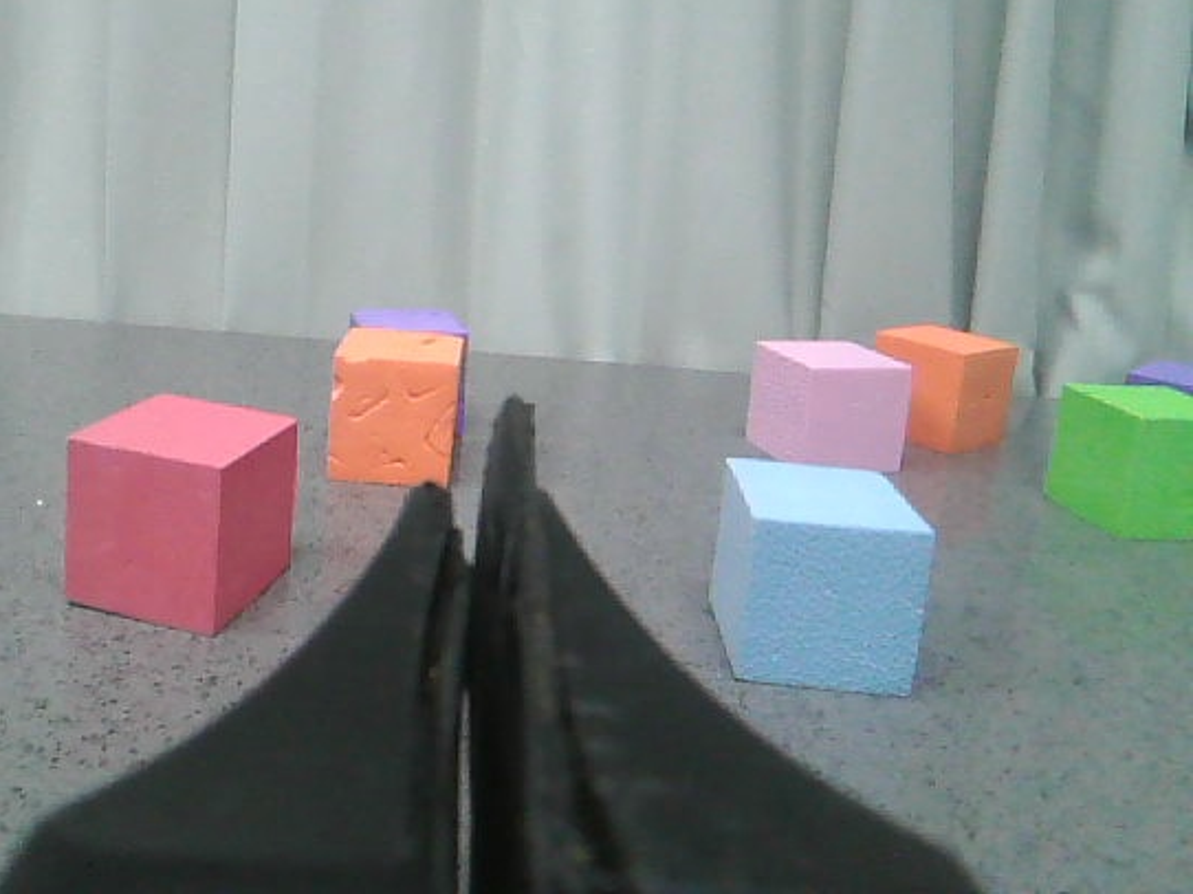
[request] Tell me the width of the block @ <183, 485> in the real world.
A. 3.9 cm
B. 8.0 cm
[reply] B. 8.0 cm
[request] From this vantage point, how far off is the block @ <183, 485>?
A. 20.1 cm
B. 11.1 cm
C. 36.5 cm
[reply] C. 36.5 cm
